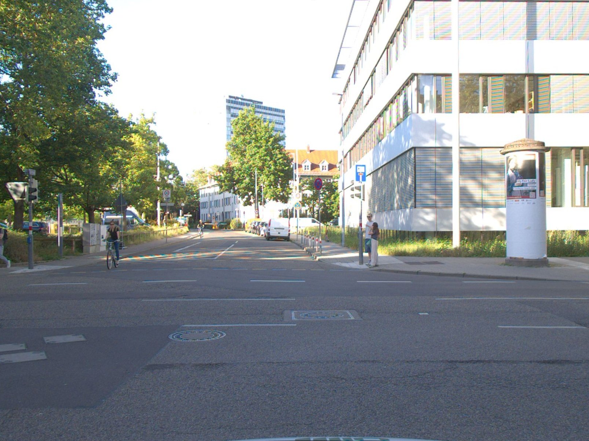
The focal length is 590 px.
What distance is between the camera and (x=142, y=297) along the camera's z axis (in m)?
12.5

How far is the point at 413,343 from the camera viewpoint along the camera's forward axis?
7.53 metres

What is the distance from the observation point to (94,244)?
31.1 metres

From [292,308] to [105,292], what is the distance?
532cm

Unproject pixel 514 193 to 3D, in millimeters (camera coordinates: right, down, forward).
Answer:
(7668, -906, 20507)

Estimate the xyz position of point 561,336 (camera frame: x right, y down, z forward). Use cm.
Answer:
(358, 148, 787)

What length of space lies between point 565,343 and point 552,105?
27.2 meters

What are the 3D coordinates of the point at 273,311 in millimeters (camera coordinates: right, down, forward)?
(-370, 1512, 10376)

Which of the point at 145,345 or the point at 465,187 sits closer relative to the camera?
the point at 145,345

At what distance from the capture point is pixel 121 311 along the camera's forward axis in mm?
10710

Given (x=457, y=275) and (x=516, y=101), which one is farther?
(x=516, y=101)

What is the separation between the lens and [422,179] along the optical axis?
31438 millimetres

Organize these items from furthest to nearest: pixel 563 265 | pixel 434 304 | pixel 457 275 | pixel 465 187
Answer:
pixel 465 187, pixel 563 265, pixel 457 275, pixel 434 304

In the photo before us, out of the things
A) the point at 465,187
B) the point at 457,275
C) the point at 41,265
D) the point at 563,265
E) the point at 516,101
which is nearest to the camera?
the point at 457,275

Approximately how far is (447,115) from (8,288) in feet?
76.4

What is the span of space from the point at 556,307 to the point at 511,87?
95.7 feet

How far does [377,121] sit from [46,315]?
125 feet

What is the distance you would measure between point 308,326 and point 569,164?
28.3m

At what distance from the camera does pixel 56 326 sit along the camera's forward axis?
928 cm

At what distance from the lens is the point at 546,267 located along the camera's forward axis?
19.8 m

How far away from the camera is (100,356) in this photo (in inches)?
276

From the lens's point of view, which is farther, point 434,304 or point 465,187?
point 465,187

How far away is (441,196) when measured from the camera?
103 feet
